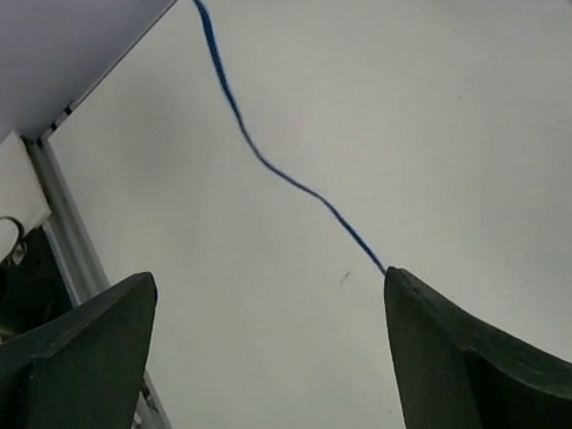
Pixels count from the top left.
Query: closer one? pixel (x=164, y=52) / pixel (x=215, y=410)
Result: Pixel (x=215, y=410).
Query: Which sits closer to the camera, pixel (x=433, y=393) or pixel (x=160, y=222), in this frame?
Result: Pixel (x=433, y=393).
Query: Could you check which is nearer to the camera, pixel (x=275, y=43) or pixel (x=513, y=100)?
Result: Pixel (x=513, y=100).
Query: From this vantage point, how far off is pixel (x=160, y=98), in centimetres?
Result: 59.1 cm.
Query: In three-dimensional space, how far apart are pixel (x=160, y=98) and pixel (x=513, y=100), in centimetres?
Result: 37.1 cm.
